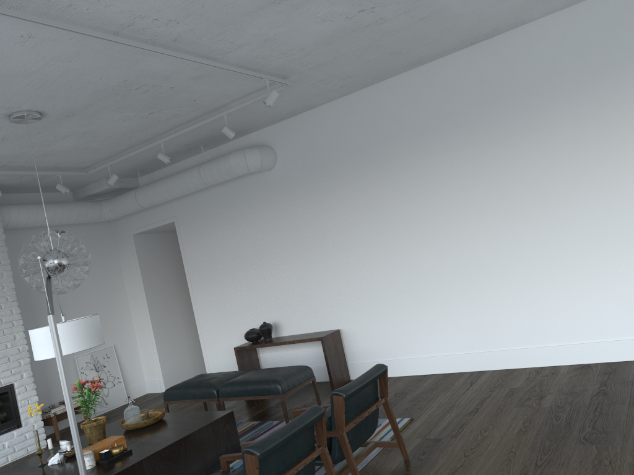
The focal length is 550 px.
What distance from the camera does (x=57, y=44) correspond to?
140 inches

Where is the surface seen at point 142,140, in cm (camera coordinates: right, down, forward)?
(-197, -110, 619)

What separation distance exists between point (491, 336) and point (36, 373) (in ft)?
18.7

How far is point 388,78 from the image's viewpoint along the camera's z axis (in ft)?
19.4

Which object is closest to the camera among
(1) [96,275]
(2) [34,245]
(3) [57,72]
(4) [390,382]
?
(3) [57,72]

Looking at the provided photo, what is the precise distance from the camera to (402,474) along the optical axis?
363 cm

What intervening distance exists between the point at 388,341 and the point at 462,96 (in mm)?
2766

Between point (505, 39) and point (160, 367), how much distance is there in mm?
6473

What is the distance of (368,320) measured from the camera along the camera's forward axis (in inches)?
249

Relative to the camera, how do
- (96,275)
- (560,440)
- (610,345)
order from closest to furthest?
(560,440) < (610,345) < (96,275)

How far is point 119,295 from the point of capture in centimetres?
844

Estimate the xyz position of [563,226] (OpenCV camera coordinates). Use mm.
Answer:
(2304, -107, 5126)

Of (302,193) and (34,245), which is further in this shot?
(302,193)

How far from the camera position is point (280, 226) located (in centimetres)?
687

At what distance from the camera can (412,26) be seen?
458 centimetres

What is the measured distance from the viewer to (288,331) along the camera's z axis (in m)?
6.95

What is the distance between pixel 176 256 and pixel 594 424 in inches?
268

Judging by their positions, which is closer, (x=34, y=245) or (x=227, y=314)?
(x=34, y=245)

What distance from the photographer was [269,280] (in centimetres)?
705

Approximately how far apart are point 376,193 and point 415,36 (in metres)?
1.83

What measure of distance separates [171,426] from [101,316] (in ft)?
13.4

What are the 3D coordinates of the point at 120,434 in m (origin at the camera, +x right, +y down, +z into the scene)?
(-1.67, 1.68, 4.67)

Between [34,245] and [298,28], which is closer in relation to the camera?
[298,28]
